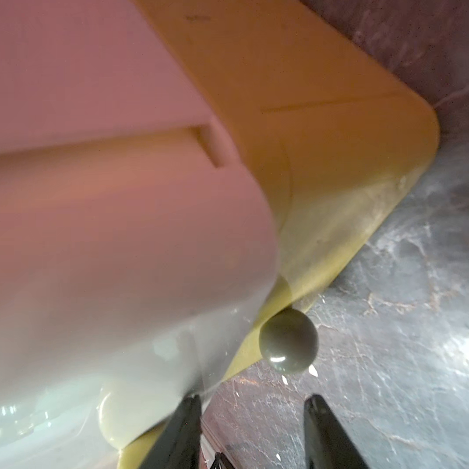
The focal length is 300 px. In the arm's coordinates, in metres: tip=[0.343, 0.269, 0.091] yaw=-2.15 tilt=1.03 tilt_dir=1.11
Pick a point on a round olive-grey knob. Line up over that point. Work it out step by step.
Round olive-grey knob: at (289, 330)
Spot straight below the gripper: (399, 319)
Error right in the picture: about -0.026 m
Error up in the picture: about -0.008 m
Picture right, in the arm's axes = (cos(yaw), sin(yaw)) = (cos(-2.15), sin(-2.15)) = (-0.547, -0.837)
Picture up, in the arm's axes = (-sin(yaw), cos(yaw)) = (0.837, -0.547)
Move = error right * picture right + error up * picture up = -0.026 * (-0.547, -0.837) + (-0.008) * (0.837, -0.547) = (0.008, 0.026) m
Goal = tip + move = (0.343, 0.269) + (0.008, 0.026) = (0.351, 0.295) m
Length of the move = sqrt(0.008^2 + 0.026^2) = 0.027 m
Already lined up (within 0.02 m)? 0.027 >= 0.02, so no
